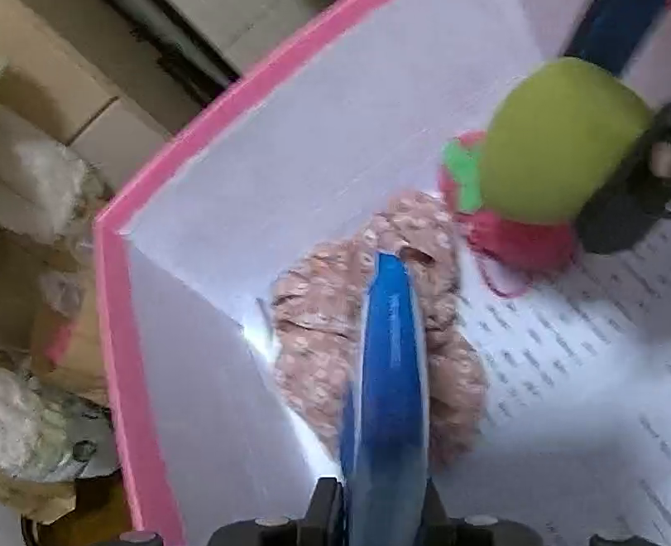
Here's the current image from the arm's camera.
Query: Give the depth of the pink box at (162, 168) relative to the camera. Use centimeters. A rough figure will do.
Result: 24
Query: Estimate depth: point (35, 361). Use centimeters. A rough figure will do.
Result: 96
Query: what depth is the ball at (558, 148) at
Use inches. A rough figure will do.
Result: 5
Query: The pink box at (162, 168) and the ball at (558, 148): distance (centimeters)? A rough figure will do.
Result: 16
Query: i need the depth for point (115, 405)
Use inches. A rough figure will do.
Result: 7
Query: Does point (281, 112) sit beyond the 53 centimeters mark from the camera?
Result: Nope
